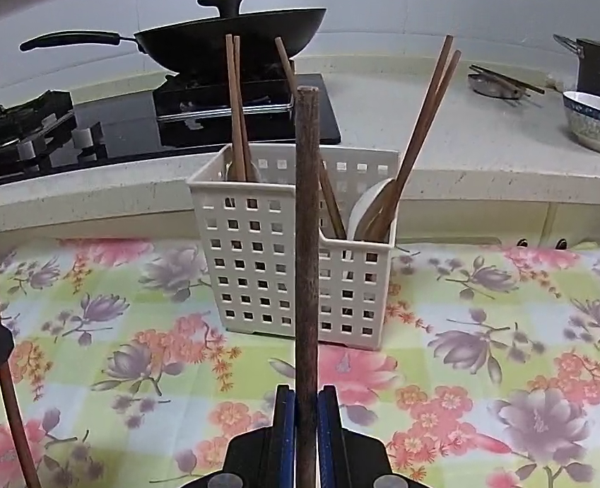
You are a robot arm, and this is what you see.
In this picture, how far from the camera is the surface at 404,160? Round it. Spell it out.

Thirty-one centimetres

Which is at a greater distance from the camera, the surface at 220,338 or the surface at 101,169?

The surface at 101,169

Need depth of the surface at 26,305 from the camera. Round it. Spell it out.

Forty-four centimetres

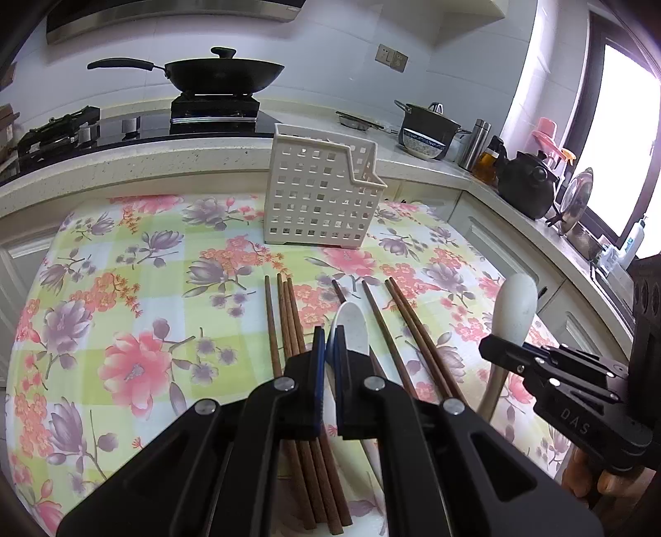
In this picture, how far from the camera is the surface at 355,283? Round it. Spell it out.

Thirty-two centimetres

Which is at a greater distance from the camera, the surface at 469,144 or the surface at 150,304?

The surface at 469,144

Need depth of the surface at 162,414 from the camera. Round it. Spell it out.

Fourteen centimetres

